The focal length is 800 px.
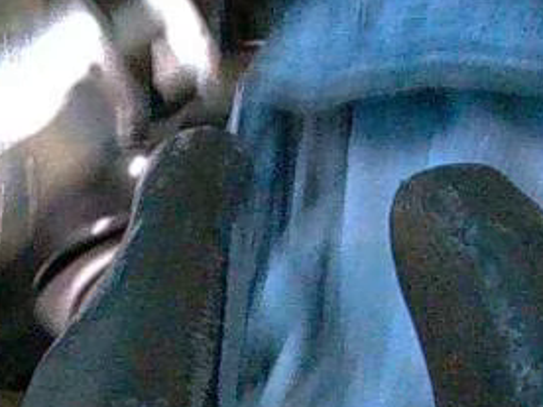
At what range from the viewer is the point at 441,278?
83 mm

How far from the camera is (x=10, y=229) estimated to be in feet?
0.988

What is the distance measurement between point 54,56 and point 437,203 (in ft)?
0.771

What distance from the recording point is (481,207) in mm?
84

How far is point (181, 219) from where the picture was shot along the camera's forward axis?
3.14 inches

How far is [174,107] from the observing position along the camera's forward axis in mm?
308

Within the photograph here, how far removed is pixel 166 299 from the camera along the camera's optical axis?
0.068 metres

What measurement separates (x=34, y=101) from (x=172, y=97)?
52 millimetres

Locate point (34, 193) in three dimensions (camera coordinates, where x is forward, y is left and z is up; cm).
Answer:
(30.1, 9.0, 0.4)

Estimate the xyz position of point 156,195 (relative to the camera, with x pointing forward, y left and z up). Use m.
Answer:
(0.085, 0.012, 0.001)

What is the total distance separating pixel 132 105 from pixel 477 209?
237 mm

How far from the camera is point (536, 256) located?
74 mm

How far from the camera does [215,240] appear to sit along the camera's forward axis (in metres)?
0.079

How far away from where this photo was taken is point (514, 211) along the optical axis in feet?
0.274

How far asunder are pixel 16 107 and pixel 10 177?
2.7cm

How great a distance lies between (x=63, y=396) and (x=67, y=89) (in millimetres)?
246

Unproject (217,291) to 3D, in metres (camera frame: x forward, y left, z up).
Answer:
(0.072, 0.005, -0.008)
